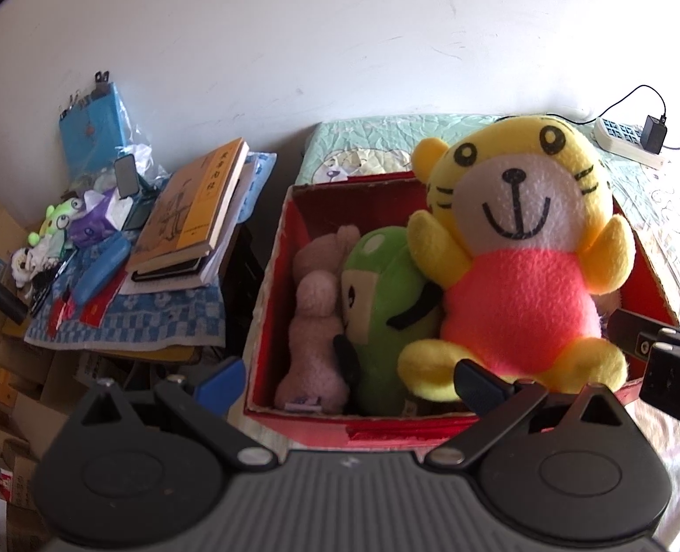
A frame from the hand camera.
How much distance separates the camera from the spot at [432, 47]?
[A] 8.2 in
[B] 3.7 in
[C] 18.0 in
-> [C] 18.0 in
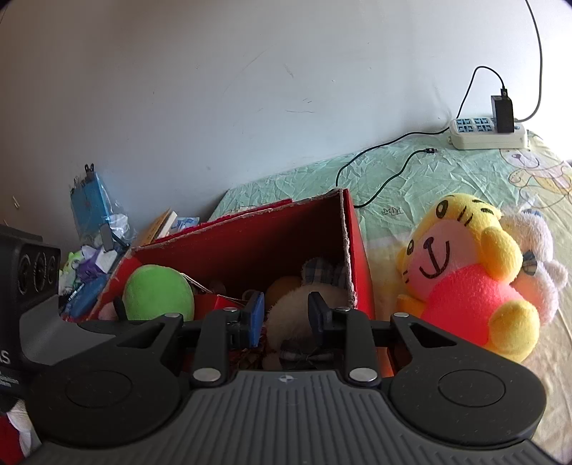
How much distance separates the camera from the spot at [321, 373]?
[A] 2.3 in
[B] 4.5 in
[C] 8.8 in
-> [A] 2.3 in
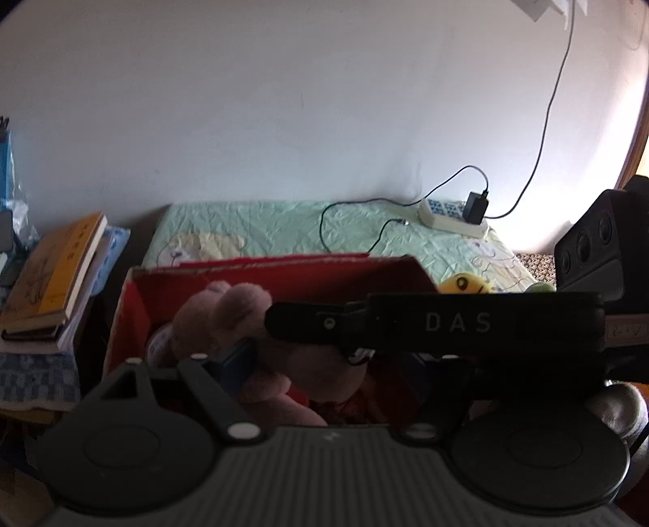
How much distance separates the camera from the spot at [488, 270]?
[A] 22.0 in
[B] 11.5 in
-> [A] 22.0 in
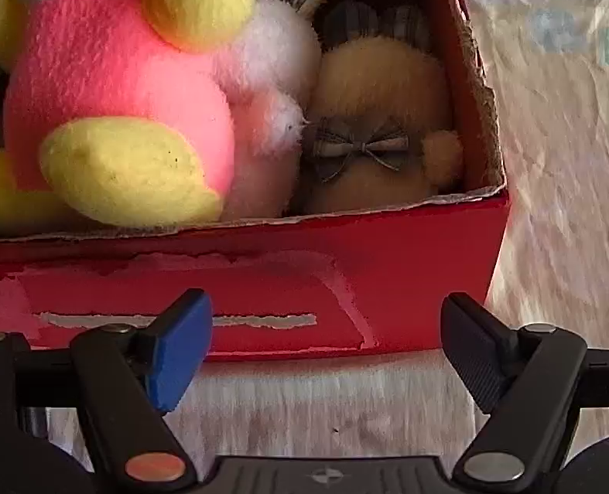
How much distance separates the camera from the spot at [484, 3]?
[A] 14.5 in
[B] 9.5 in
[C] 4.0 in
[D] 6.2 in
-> [A] 14.5 in
